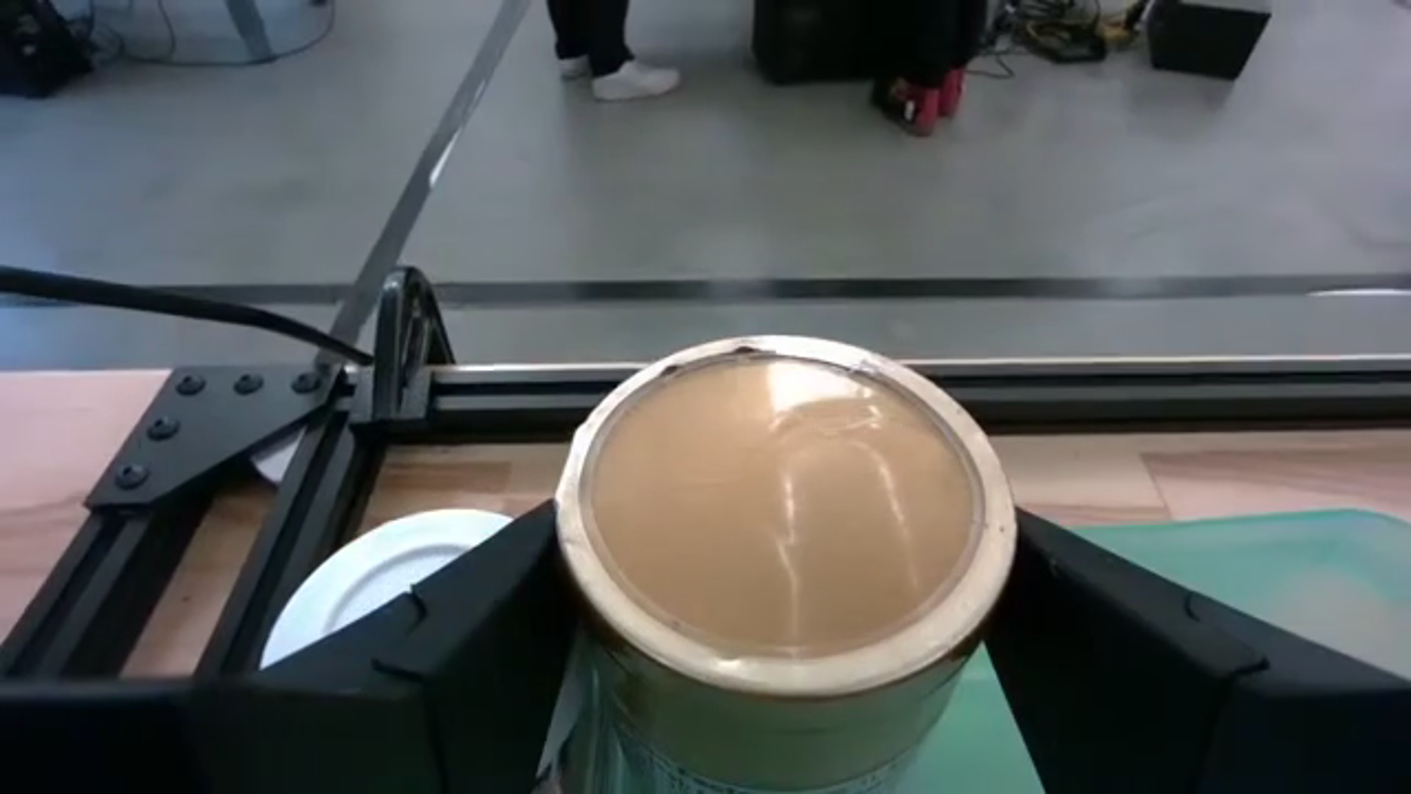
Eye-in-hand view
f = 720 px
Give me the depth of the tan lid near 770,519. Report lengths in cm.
~8.9 centimeters

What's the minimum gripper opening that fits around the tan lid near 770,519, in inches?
~2.2 inches

